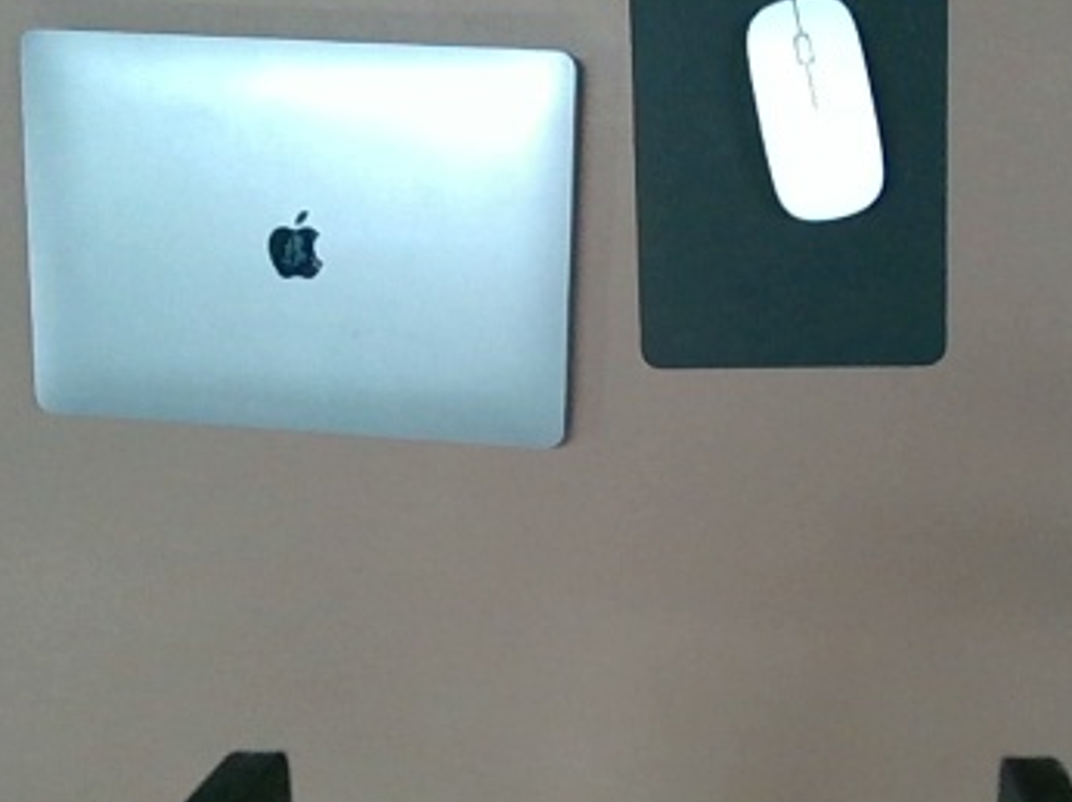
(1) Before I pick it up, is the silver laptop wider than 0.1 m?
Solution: yes
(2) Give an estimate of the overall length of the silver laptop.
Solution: 0.306 m
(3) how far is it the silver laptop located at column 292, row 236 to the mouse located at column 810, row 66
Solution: 0.293 m
